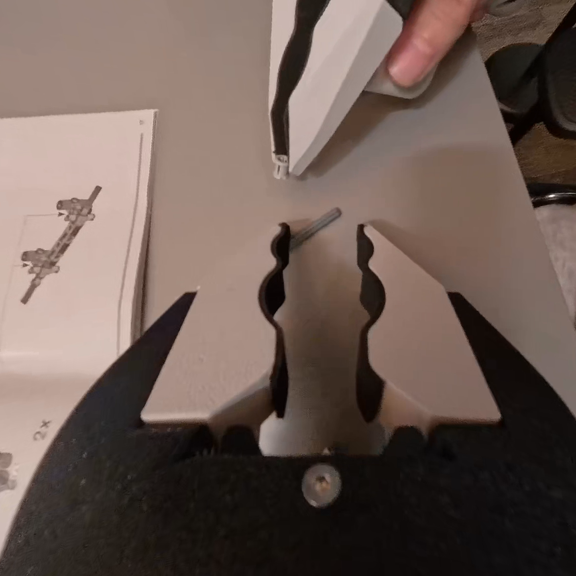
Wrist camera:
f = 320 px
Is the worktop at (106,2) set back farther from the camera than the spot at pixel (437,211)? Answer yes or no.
Yes
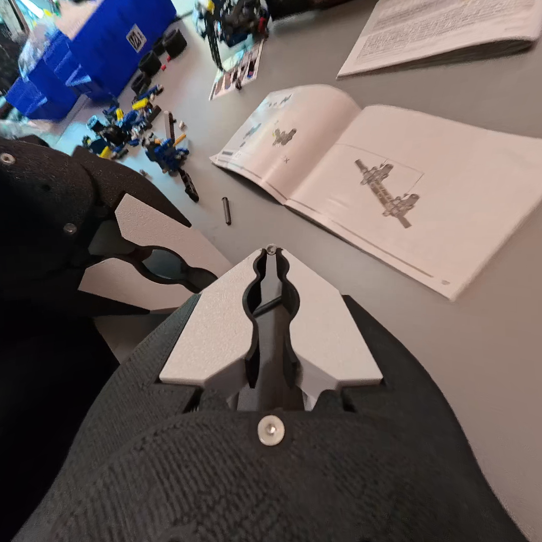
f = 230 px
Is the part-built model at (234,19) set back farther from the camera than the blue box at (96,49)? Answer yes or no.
No
